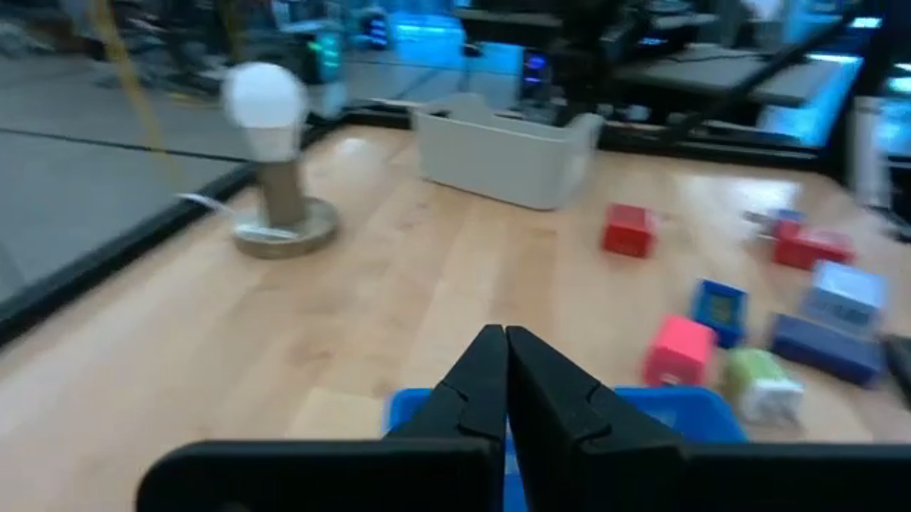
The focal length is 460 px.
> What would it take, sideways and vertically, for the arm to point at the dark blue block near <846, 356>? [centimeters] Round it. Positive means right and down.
[+25, +11]
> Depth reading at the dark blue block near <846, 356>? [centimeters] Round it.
30
